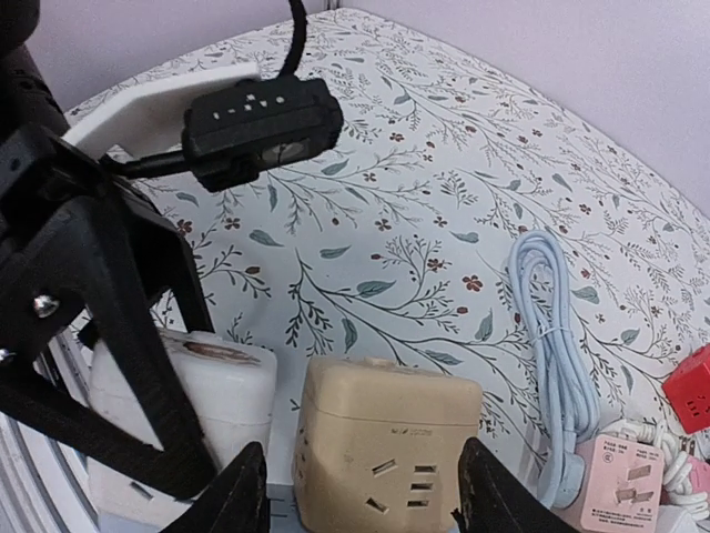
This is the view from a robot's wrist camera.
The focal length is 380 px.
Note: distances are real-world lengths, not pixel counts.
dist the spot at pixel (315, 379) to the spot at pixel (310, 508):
4.3 cm
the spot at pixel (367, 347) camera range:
26.7 cm
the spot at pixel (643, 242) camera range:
36.7 cm
